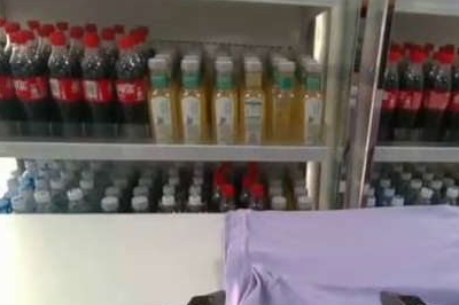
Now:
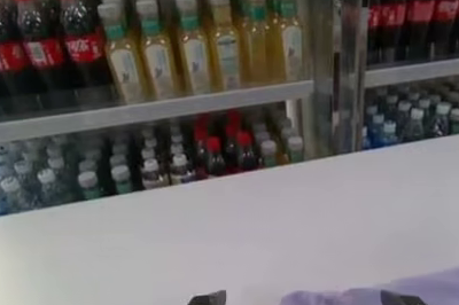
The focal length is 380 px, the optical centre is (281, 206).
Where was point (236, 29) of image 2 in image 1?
[265, 93]
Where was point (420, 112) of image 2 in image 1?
[430, 192]
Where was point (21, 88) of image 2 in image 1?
[71, 116]
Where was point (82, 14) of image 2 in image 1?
[134, 63]
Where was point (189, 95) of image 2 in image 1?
[214, 144]
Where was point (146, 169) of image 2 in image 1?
[163, 203]
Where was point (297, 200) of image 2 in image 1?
[258, 241]
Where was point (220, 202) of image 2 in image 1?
[193, 232]
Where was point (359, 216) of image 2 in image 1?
[306, 262]
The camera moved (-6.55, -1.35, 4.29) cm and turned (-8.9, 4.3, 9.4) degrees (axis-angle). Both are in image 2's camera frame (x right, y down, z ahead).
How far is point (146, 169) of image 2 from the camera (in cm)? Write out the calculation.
In image 1: (163, 203)
Lens distortion: small
Corrected for the turn = (163, 203) rotated by (8.9, -4.3, -9.4) degrees = (126, 165)
Disparity in x = 126 - 146 = -20 px
Pixels from centre = 126 - 281 = -155 px
Depth = (focal length * move right - pixels from centre * move ahead) / disparity = (380 * (-6.55) - (-155) * 4.29) / (-20) = (-2489 - (-664.95)) / (-20) = -1824.05 / (-20) = 91.2 cm
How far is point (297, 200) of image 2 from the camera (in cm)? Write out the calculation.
In image 1: (258, 241)
Lens distortion: small
Corrected for the turn = (258, 241) rotated by (8.9, -4.3, -9.4) degrees = (231, 188)
Disparity in x = 231 - 297 = -66 px
Pixels from centre = 231 - 281 = -50 px
Depth = (focal length * move right - pixels from centre * move ahead) / disparity = (380 * (-6.55) - (-50) * 4.29) / (-66) = (-2489 - (-214.5)) / (-66) = -2274.5 / (-66) = 34.5 cm
